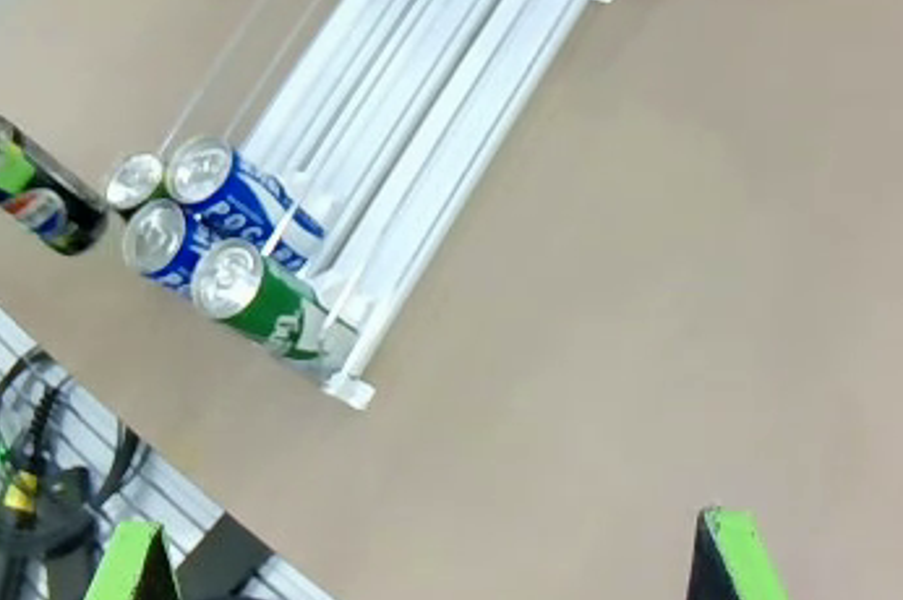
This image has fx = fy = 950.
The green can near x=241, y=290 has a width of 4 cm.
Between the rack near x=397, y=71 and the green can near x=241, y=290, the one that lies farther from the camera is the rack.
